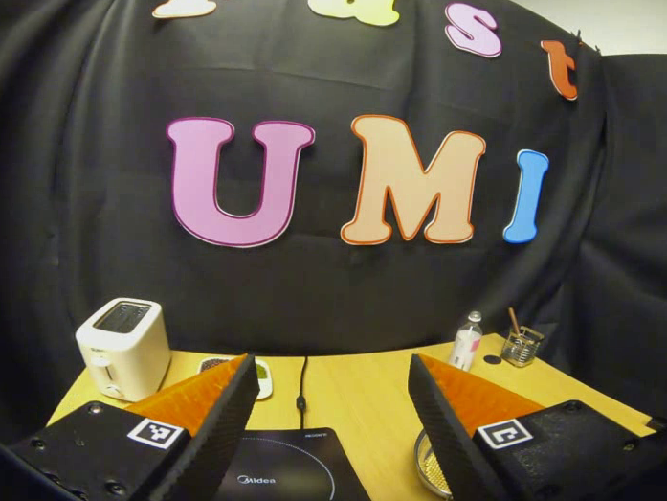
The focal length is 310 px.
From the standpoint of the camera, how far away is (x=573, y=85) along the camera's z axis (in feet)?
2.165

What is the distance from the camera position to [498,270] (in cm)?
80.6

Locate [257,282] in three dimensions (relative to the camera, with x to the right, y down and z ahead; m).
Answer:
(-0.168, 0.082, 0.665)

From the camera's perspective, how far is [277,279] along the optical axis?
2.201 ft

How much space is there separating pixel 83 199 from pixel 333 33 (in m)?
0.715

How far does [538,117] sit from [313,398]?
101.7 centimetres

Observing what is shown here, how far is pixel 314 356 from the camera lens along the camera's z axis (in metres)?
0.759

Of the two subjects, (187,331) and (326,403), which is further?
(187,331)

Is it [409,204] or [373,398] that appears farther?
[409,204]

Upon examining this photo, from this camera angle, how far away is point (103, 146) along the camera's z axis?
50.3 centimetres

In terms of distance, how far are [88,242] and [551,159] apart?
1290 mm

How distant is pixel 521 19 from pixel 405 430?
132.5cm

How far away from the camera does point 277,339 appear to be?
2.357 ft

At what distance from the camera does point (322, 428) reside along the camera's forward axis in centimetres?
43.1

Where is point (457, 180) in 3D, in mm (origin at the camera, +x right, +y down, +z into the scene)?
(295, -182, 664)

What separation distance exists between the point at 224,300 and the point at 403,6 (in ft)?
3.111

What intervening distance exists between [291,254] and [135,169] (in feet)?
1.348

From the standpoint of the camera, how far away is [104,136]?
0.497m

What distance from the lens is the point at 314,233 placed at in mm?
652

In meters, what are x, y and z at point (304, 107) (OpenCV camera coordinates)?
(-0.061, -0.335, 0.572)

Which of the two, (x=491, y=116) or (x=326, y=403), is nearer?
(x=326, y=403)
